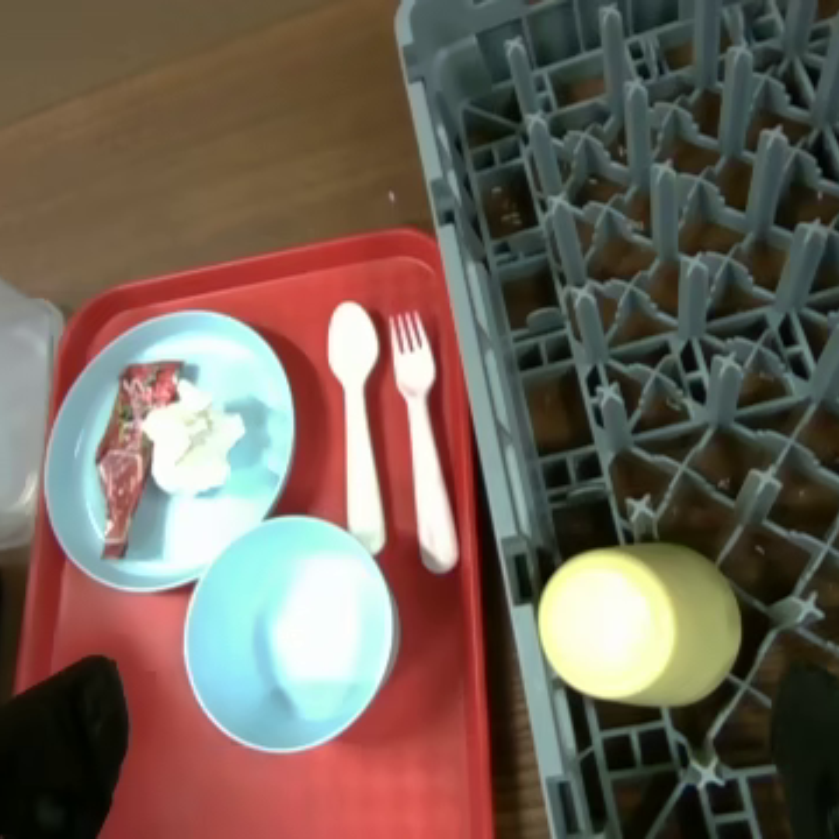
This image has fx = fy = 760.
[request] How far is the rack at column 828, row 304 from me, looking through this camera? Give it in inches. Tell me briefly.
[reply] 15.7 inches.
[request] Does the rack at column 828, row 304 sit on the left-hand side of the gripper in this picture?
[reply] No.
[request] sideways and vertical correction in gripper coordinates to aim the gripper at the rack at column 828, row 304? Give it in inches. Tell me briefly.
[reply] Go 7.9 inches right and 1.6 inches down.
